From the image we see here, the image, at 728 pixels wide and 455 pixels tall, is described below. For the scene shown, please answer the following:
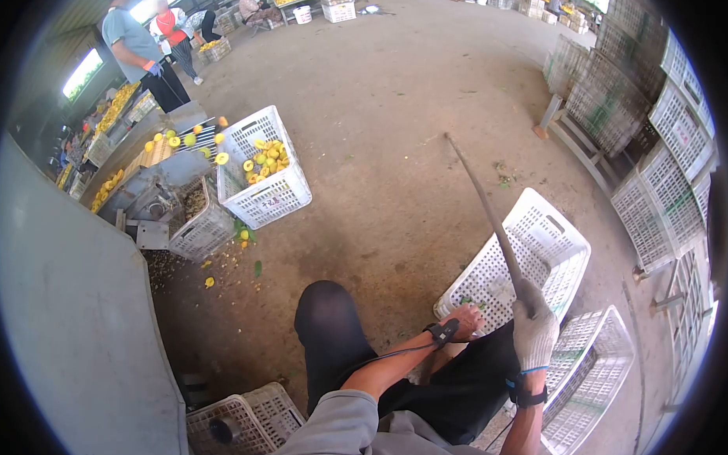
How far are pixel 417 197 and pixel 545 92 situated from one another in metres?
1.64

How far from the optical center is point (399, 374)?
375mm

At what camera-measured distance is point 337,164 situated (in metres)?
1.15

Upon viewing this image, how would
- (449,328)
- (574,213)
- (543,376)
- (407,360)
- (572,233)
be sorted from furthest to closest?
(574,213) → (572,233) → (449,328) → (407,360) → (543,376)

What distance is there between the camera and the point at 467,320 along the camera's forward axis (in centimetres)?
55.3

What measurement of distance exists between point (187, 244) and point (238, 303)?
373mm

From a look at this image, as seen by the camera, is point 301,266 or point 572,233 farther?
point 301,266

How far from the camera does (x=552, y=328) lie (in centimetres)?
26.9

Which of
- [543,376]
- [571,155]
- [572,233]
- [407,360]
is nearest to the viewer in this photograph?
[543,376]

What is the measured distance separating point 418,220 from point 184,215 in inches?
49.93

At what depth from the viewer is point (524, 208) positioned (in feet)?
2.55

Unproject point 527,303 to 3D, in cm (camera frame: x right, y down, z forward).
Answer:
(28.1, 13.1, 32.9)

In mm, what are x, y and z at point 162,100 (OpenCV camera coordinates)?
(-1401, -887, 1051)

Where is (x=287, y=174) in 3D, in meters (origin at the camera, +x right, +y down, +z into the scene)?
(-0.295, -0.206, 0.883)

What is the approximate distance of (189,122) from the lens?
86.1 centimetres

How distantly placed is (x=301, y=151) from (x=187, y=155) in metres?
0.67

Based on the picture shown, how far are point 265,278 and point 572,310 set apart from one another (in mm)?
1383

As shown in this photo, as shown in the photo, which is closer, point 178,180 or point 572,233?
point 572,233

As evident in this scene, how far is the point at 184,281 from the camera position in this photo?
98.6 centimetres

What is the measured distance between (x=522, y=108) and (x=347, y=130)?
122.4 centimetres

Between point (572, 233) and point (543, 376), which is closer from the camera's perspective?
point (543, 376)

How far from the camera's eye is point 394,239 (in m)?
0.96

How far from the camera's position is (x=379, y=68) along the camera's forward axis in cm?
154.1
